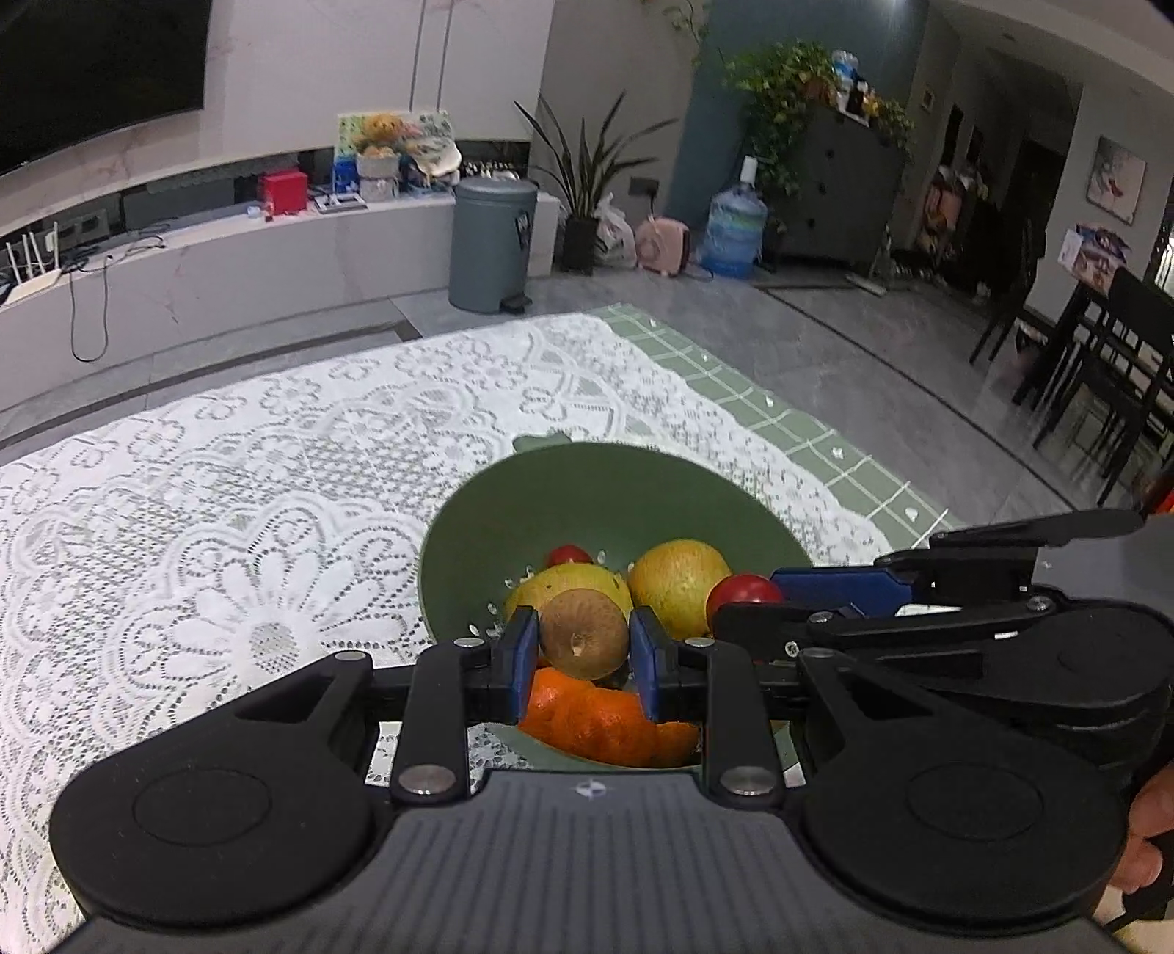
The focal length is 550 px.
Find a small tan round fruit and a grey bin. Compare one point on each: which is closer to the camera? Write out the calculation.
Small tan round fruit: at (580, 624), depth: about 14.9 cm
Grey bin: at (495, 210), depth: about 141.9 cm
Depths: 14.9 < 141.9
Answer: small tan round fruit
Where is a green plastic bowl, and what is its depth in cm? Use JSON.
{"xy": [617, 501], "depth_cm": 33.6}
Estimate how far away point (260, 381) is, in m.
0.464
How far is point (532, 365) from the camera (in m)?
0.553
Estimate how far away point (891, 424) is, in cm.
155.2
